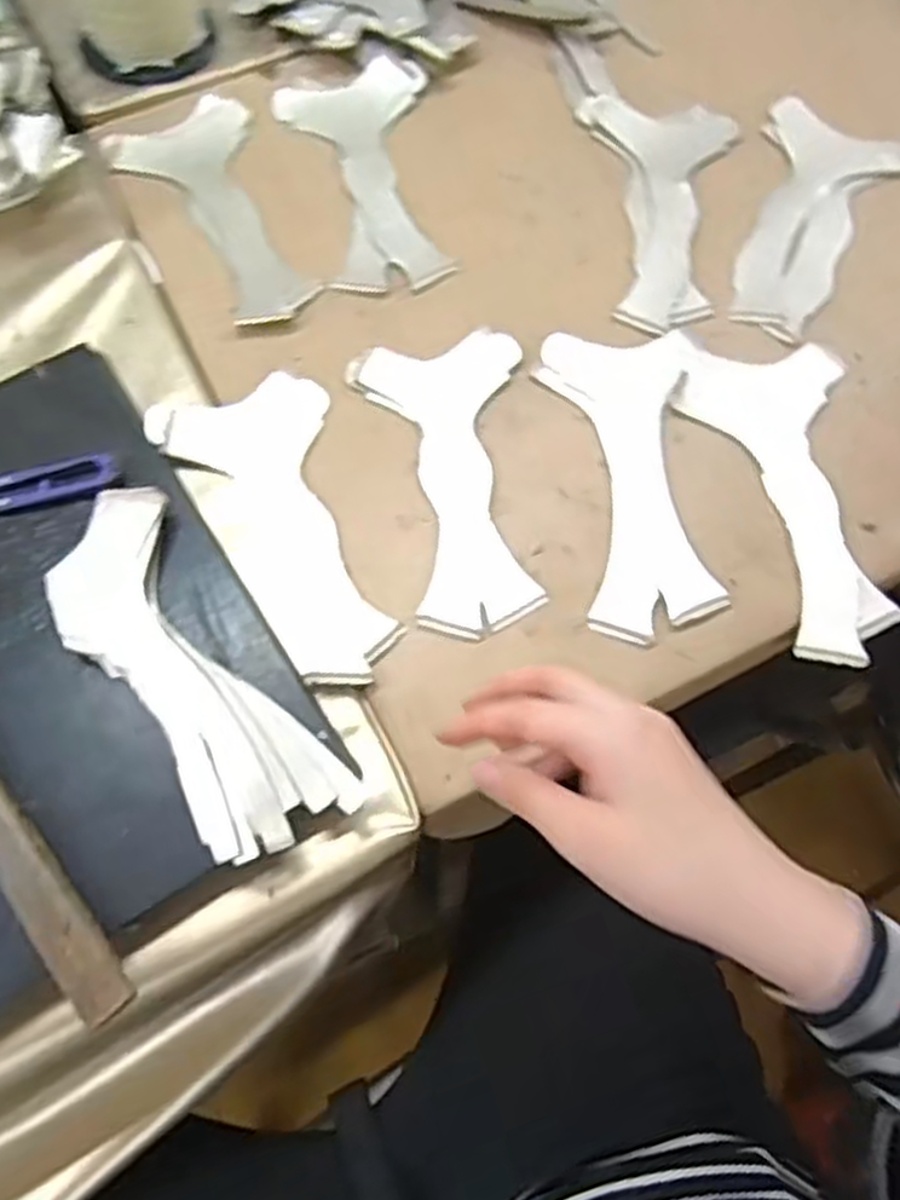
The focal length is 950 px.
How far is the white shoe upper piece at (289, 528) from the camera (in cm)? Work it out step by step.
Edge pixels: (271, 374), (368, 685)
Real size ~ 18.0 cm
Size in the image = sqrt((368 - 271)**2 + (685 - 374)**2) = 326 px
Depth = focal length * real size / size in the image = 950 * 18.0 / 326 = 52.5 cm
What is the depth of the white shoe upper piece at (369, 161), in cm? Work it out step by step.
Edge pixels: (347, 83), (419, 290)
Real size ~ 14.5 cm
Size in the image = sqrt((419 - 347)**2 + (290 - 83)**2) = 219 px
Depth = focal length * real size / size in the image = 950 * 14.5 / 219 = 62.9 cm
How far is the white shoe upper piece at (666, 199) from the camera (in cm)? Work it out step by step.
Edge pixels: (658, 118), (658, 335)
Real size ~ 14.2 cm
Size in the image = 335 - 118 = 217 px
Depth = focal length * real size / size in the image = 950 * 14.2 / 217 = 62.2 cm
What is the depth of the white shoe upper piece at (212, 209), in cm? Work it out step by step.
Edge pixels: (199, 100), (293, 319)
Real size ~ 15.5 cm
Size in the image = sqrt((293 - 199)**2 + (319 - 100)**2) = 238 px
Depth = focal length * real size / size in the image = 950 * 15.5 / 238 = 61.9 cm
